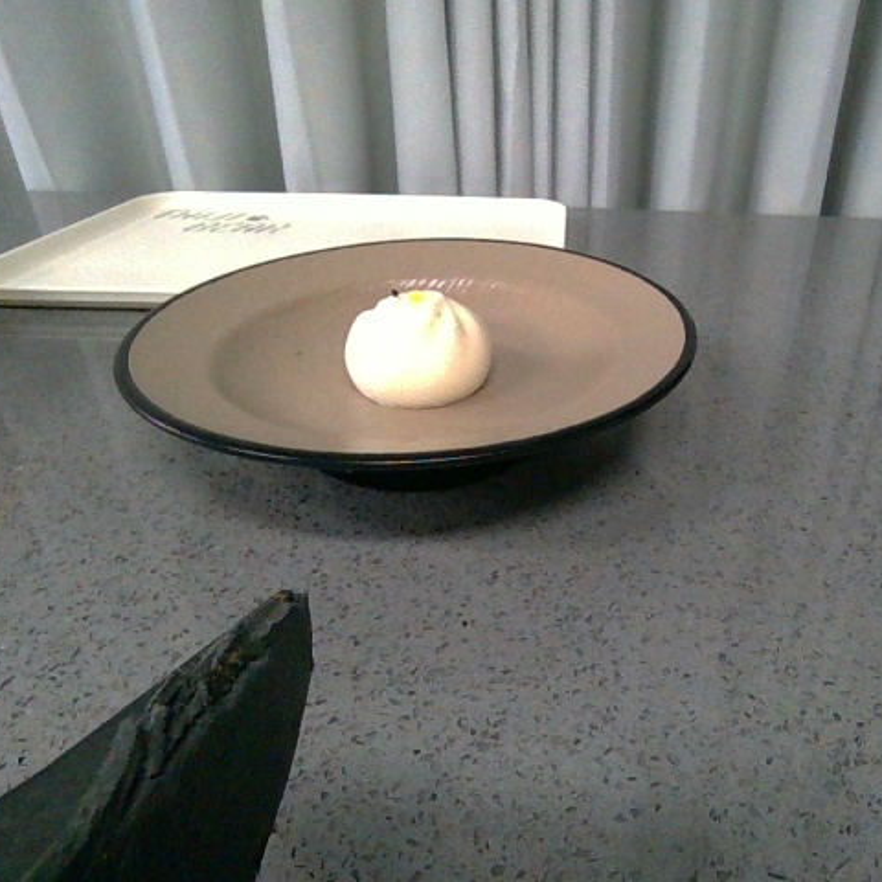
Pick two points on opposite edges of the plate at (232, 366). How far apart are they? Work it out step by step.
True span ≈ 20.9 cm
Edges: (116, 361), (691, 361)
Span in pixels = 691 - 116 = 575 px
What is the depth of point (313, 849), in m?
0.16
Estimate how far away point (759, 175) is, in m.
0.69
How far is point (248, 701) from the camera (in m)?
0.08
